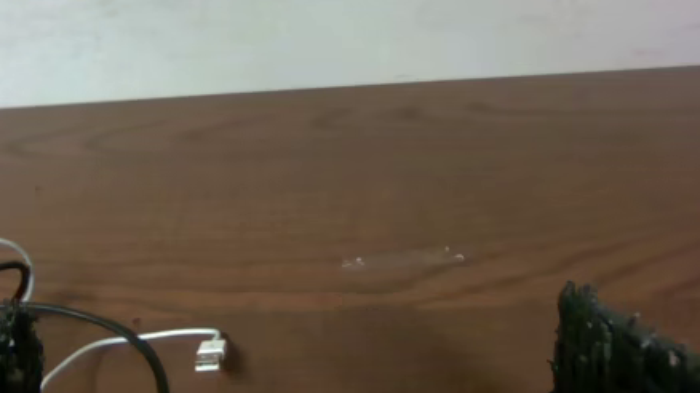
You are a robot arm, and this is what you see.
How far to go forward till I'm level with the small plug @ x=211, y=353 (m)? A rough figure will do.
0.16 meters
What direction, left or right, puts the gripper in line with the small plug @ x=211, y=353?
Left
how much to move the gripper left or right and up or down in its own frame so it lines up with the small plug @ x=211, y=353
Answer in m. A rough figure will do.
Left 0.04 meters, down 0.15 meters
